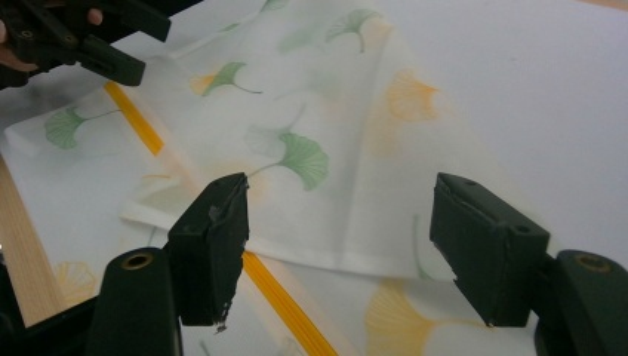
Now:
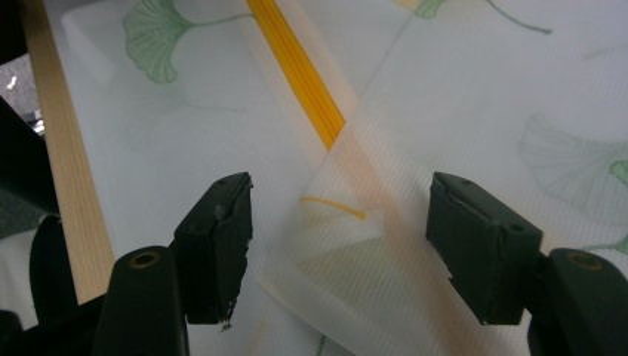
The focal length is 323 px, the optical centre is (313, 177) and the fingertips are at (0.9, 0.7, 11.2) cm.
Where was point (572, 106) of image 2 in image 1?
[268, 118]
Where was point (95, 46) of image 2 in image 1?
[26, 139]
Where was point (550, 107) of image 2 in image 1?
[259, 121]
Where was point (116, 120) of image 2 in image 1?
[40, 172]
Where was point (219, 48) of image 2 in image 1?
[101, 127]
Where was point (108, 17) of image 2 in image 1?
[35, 124]
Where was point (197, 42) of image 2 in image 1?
[88, 127]
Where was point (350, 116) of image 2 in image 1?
[167, 141]
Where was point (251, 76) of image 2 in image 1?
[118, 136]
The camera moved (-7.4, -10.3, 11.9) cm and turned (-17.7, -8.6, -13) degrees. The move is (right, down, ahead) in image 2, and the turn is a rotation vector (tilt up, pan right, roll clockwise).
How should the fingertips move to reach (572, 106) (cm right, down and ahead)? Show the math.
Match in image 1: (268, 118)
Lens distortion: small
With the camera's turn undone = (268, 118) rotated by (17.7, 8.6, 13) degrees = (343, 2)
Shift in x = 343 − 572 = -229 px
Pixels from centre = 343 − 313 = 30 px
Depth = (focal length × move right − pixels from centre × move ahead) / shift = (323 × (-7.4) − 30 × 11.9) / (-229) = (-2390.2 − 357) / (-229) = -2747.2 / (-229) = 12.0 cm
Right of the camera = (x − centre x) × depth / focal length = (572 − 313) × 12.0 / 323 = 9.6 cm
Down from the camera = (y − centre y) × depth / focal length = (106 − 177) × 12.0 / 323 = -2.6 cm
Offset = (right, down, depth) − fingertips = (9.6, -2.6, 12.0) − (0.9, 0.7, 11.2) = (8.7, -3.3, 0.8) cm
If I closed now, would that point be between the fingertips? no
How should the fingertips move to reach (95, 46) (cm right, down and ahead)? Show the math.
Match in image 1: (26, 139)
Lens distortion: small
With the camera's turn undone = (26, 139) rotated by (17.7, 8.6, 13) degrees = (103, -19)
Shift in y = -19 − 46 = -65 px
Pixels from centre = -19 − 177 = -196 px
Depth = (focal length × move down − pixels from centre × move ahead) / shift = (323 × (-10.3) − (-196) × 11.9) / (-65) = (-3326.9 − (-2332.4)) / (-65) = -994.5 / (-65) = 15.3 cm
Right of the camera = (x − centre x) × depth / focal length = (95 − 313) × 15.3 / 323 = -10.3 cm
Down from the camera = (y − centre y) × depth / focal length = (46 − 177) × 15.3 / 323 = -6.2 cm
Offset = (right, down, depth) − fingertips = (-10.3, -6.2, 15.3) − (0.9, 0.7, 11.2) = (-11.2, -6.9, 4.1) cm
If I closed now, would that point be between the fingertips? no
